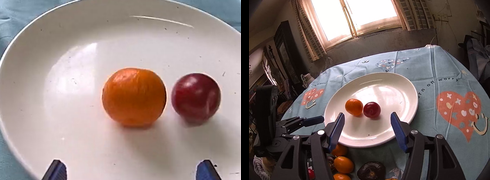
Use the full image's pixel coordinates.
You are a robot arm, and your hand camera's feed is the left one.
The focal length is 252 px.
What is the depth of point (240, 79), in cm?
24.4
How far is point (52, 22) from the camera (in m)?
0.240
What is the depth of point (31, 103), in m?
0.190
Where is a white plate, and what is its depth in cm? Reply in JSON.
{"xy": [48, 93], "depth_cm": 20.5}
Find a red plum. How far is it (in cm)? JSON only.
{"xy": [195, 98], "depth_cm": 18.1}
